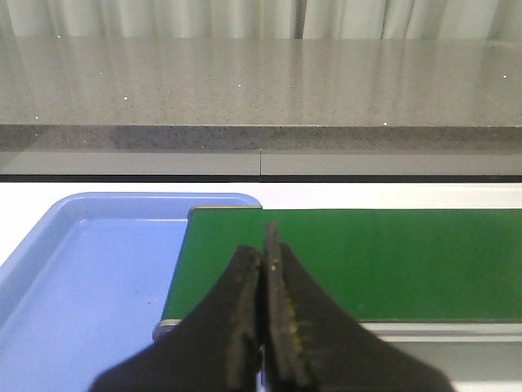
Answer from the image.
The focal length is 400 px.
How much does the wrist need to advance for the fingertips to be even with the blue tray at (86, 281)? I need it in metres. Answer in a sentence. Along the tool axis, the blue tray at (86, 281) sits beyond the tool tip by 0.27 metres.
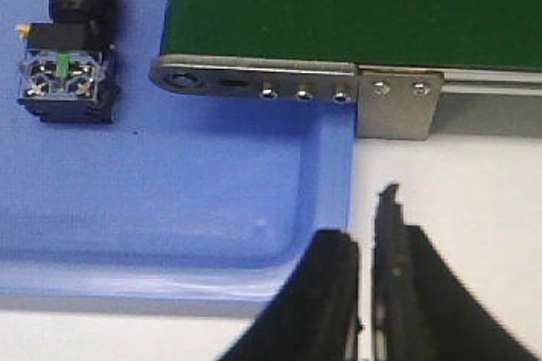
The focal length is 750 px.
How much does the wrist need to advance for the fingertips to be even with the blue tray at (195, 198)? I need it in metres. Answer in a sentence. Along the tool axis, the blue tray at (195, 198) sits beyond the tool tip by 0.20 metres.
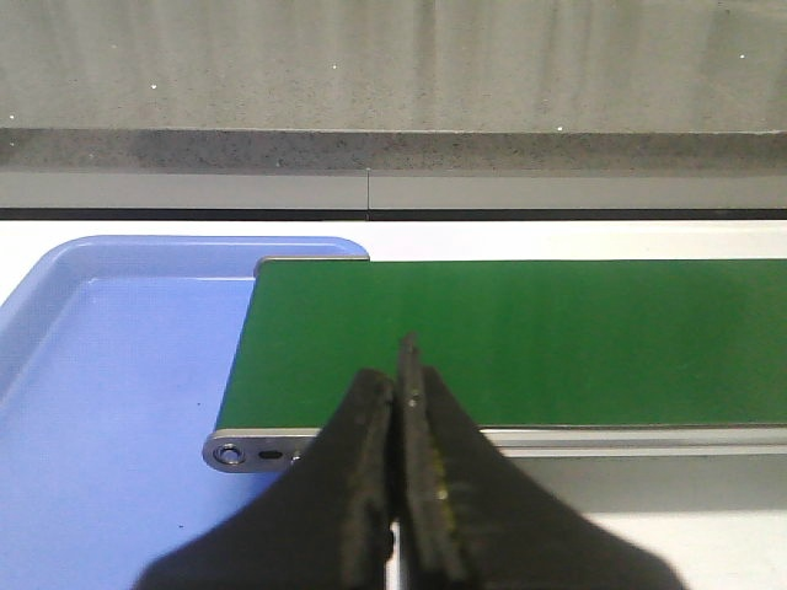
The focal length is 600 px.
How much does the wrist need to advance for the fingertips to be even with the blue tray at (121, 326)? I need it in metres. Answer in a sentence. Along the tool axis, the blue tray at (121, 326) sits beyond the tool tip by 0.32 metres.
